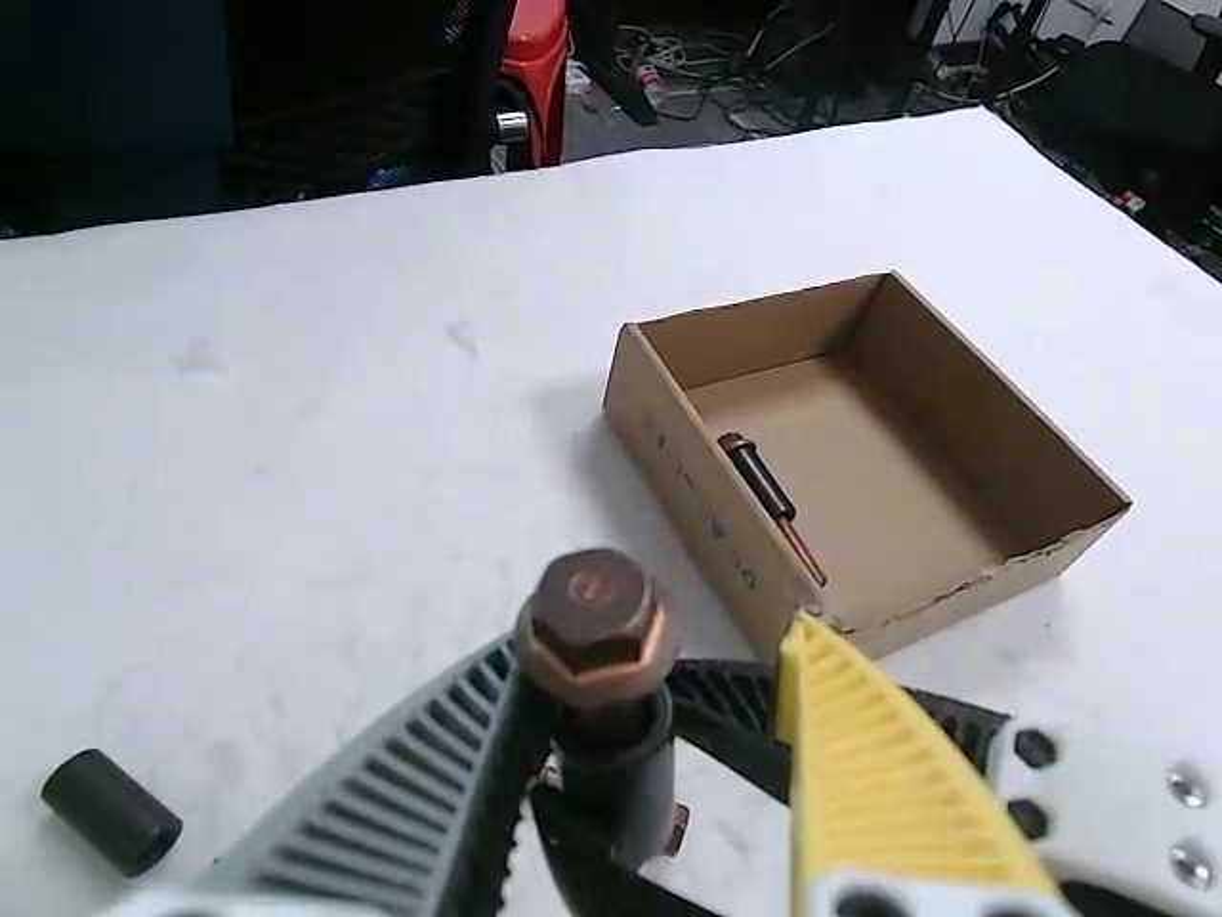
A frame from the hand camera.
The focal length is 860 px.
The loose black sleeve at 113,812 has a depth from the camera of 23.5 cm.
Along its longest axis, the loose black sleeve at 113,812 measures 3.8 cm.
